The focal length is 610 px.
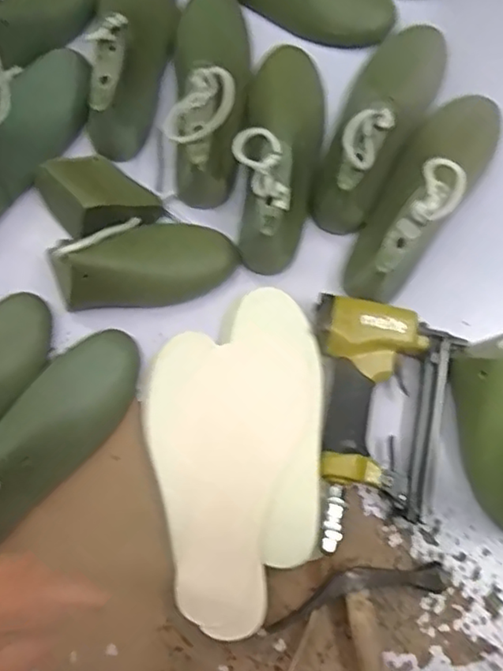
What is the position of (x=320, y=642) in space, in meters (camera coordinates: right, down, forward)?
(0.062, 0.272, 0.529)

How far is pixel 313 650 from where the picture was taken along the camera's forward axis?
527 mm

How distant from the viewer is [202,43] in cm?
67.7

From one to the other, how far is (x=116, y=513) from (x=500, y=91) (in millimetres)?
627

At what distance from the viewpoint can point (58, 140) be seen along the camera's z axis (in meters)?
0.666

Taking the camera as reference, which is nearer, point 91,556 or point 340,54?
point 91,556

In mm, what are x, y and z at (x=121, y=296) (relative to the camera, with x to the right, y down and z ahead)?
(-126, -37, 597)

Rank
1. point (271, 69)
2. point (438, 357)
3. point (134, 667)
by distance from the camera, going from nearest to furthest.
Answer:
1. point (134, 667)
2. point (438, 357)
3. point (271, 69)

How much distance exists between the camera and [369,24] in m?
0.691

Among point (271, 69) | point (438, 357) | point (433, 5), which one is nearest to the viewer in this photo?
point (438, 357)

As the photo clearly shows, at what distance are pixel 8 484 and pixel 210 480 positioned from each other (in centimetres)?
17.3

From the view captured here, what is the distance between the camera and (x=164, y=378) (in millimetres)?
573

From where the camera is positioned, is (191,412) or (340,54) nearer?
(191,412)

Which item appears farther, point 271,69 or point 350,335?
point 271,69

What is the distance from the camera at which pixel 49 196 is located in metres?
0.644

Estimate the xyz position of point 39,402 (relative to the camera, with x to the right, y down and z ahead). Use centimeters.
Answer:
(-19.2, 6.1, 54.7)

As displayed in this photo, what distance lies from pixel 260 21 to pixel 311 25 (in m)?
0.056

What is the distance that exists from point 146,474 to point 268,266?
230 millimetres

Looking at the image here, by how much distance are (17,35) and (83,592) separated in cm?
56.3

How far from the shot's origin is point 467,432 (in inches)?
22.52

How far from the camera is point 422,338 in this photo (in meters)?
0.574

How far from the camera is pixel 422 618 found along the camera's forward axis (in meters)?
0.537

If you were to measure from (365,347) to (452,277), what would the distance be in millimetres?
275
